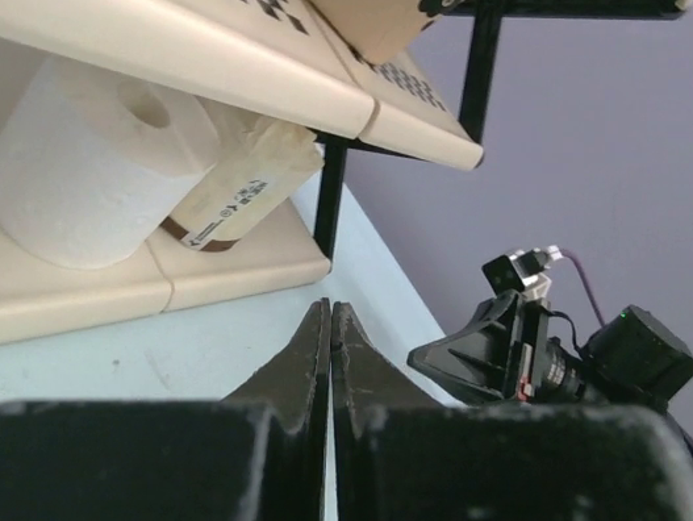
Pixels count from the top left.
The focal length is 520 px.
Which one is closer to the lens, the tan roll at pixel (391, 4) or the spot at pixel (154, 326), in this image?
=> the tan roll at pixel (391, 4)
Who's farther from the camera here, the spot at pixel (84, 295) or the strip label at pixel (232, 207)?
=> the strip label at pixel (232, 207)
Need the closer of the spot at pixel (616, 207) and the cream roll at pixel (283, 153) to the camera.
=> the cream roll at pixel (283, 153)
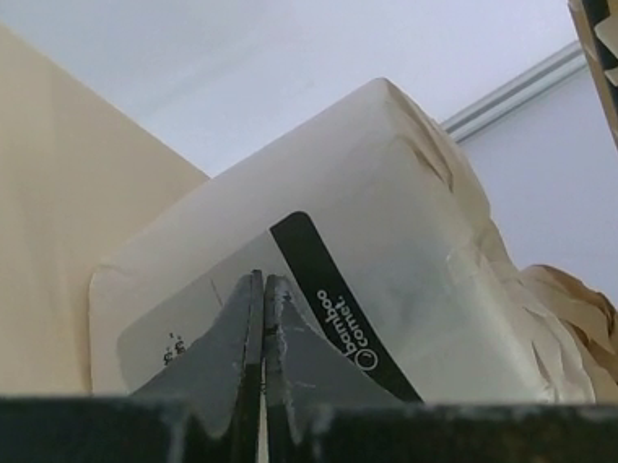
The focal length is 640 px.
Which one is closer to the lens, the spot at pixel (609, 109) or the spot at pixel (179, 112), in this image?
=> the spot at pixel (609, 109)
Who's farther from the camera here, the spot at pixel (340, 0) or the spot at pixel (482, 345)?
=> the spot at pixel (340, 0)
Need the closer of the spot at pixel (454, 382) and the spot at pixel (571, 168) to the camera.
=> the spot at pixel (454, 382)
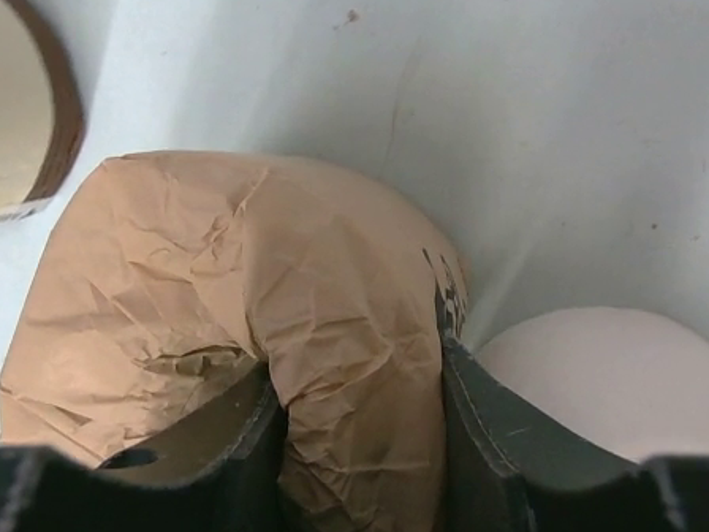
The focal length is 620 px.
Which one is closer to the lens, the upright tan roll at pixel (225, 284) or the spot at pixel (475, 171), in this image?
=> the upright tan roll at pixel (225, 284)
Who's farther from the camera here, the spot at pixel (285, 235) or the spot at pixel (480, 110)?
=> the spot at pixel (480, 110)
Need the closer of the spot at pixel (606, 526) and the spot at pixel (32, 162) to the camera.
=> the spot at pixel (606, 526)
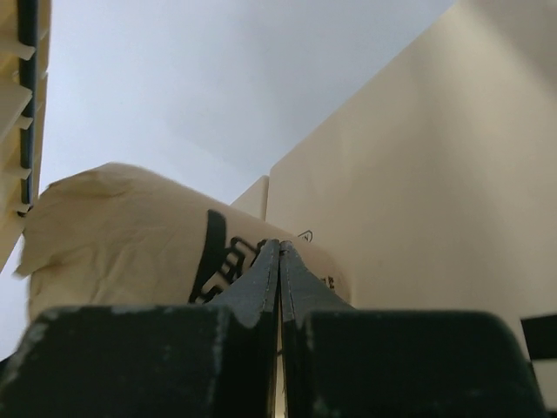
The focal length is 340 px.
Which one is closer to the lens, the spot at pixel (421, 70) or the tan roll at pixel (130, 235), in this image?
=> the tan roll at pixel (130, 235)
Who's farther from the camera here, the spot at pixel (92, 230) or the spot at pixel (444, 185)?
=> the spot at pixel (444, 185)
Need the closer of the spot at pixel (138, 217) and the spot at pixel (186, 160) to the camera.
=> the spot at pixel (138, 217)
